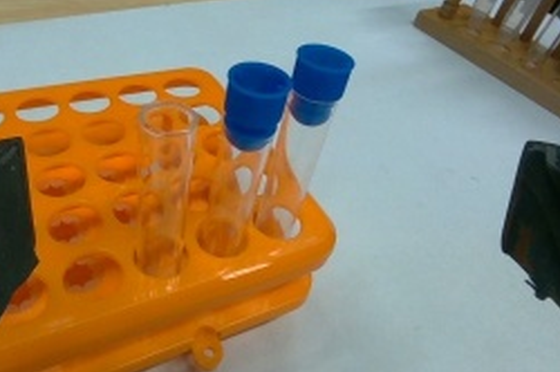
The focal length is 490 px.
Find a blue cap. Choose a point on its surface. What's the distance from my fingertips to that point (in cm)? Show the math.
Where the fingertips would meet: at (263, 172), depth ~ 11.4 cm
Blue cap: at (258, 81), depth ~ 12.6 cm
Ahead = object depth - fingertip depth = 12.6 - 11.4 = 1.2 cm
Right of the fingertips ~ 0.0 cm
Down from the fingertips ~ -2.2 cm
Straight-line distance = sqrt(ahead**2 + right**2 + down**2) = sqrt(1.2**2 + 0.0**2 + (-2.2)**2) = 2.5 cm
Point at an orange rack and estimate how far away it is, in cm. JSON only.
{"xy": [101, 321], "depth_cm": 14.3}
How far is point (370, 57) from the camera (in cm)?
39.1
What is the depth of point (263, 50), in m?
0.38
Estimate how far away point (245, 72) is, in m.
0.13
